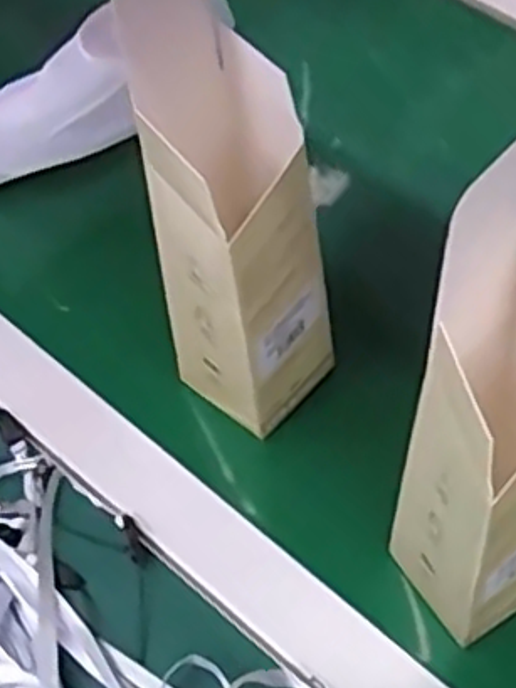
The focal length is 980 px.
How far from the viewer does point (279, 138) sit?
16.06 inches

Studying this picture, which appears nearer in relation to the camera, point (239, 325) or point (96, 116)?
point (239, 325)

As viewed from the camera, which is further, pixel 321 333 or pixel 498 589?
pixel 321 333

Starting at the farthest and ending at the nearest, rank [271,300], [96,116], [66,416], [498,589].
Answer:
[96,116], [66,416], [271,300], [498,589]

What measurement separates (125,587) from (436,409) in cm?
19.7

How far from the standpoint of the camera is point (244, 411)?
501 mm

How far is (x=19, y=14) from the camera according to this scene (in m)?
0.870

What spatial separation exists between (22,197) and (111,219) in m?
0.057

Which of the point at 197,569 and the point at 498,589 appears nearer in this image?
the point at 498,589

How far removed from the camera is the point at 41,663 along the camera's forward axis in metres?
0.431

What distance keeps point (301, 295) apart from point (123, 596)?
0.168 m

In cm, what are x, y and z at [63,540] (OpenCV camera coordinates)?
(-9.7, 9.8, 48.5)

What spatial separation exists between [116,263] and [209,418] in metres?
0.131

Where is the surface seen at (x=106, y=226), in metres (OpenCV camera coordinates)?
(-0.100, -0.077, 0.661)

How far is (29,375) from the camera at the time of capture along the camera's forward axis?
0.568m

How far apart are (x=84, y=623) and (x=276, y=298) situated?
180 millimetres

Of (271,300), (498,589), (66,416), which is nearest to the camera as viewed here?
(498,589)

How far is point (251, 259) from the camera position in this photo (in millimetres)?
410

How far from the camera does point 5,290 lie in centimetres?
64.1

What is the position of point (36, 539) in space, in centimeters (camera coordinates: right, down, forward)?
(-10.9, 9.6, 48.2)

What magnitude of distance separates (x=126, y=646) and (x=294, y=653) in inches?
3.23

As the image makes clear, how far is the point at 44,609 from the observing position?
1.476ft

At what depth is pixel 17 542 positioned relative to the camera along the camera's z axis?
48.0 centimetres
